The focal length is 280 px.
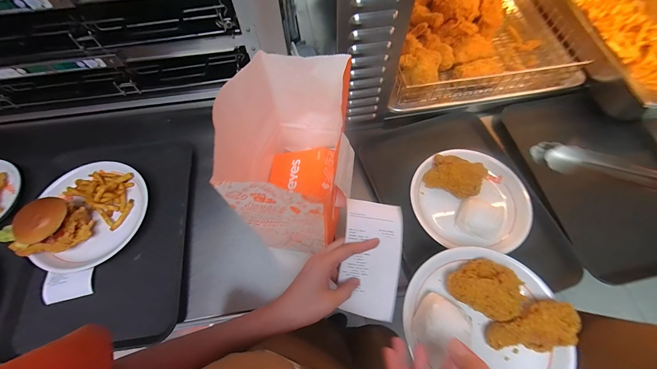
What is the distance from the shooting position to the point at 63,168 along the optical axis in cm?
57.6

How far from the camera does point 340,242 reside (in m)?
0.36

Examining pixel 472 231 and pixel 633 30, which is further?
pixel 633 30

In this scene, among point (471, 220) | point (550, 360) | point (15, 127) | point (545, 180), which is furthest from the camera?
point (15, 127)

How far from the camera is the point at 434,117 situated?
64.5cm

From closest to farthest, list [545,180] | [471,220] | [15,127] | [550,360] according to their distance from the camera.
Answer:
[550,360] → [471,220] → [545,180] → [15,127]

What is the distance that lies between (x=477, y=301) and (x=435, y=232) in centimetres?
15.7

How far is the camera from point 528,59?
2.195ft

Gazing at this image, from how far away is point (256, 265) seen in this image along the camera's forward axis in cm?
58.0

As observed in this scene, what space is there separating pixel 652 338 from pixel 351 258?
42.5 cm

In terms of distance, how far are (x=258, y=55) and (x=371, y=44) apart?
0.19 metres

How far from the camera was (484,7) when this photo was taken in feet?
2.18

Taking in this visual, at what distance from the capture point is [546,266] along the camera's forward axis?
50.9 cm

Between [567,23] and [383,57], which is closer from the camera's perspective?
[383,57]

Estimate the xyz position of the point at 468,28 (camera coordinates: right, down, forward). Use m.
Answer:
(0.323, -0.360, 0.643)

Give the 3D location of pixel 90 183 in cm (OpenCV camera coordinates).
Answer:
(-48.9, -0.1, 57.1)

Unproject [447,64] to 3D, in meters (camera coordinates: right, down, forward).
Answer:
(0.273, -0.275, 0.637)

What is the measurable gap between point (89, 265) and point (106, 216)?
0.10 meters

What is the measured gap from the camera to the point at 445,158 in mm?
556

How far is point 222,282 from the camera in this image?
55.1cm

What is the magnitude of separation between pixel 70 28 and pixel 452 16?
0.80m

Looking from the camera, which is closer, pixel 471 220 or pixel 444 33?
pixel 471 220

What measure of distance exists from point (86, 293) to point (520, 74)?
3.139 feet
